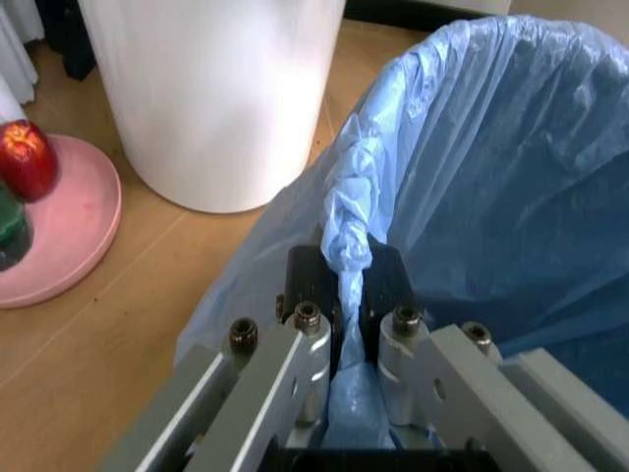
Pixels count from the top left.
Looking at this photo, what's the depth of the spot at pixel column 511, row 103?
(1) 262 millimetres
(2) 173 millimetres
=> (2)
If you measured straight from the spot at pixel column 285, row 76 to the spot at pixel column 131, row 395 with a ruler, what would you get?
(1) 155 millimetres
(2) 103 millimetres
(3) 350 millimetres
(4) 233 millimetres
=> (3)
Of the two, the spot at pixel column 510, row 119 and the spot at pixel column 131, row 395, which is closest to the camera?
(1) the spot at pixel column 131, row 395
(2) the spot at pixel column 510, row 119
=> (2)
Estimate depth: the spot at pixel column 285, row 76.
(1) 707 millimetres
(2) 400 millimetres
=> (2)
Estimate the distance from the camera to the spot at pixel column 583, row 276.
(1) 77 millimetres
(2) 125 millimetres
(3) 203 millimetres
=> (3)
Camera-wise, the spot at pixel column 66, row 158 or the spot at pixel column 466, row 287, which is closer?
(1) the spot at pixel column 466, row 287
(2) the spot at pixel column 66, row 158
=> (1)
